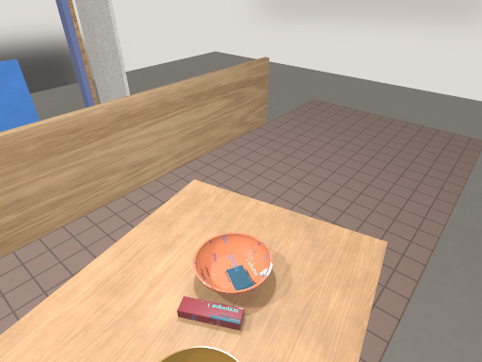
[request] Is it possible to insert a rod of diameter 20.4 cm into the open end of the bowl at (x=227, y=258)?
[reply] no
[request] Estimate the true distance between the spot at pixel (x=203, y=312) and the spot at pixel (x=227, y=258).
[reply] 10.0 cm
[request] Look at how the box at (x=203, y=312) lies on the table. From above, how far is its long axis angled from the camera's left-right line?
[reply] 13 degrees
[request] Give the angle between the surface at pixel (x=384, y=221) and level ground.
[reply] 0 degrees
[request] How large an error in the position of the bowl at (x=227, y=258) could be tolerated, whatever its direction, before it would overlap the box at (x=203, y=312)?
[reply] 1.2 cm
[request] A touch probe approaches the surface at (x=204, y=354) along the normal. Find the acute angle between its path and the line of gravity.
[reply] 66 degrees
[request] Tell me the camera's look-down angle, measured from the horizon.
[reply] 33 degrees
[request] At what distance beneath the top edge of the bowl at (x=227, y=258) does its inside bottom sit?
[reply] 2.4 cm
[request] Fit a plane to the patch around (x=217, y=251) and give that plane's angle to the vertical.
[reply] 50 degrees
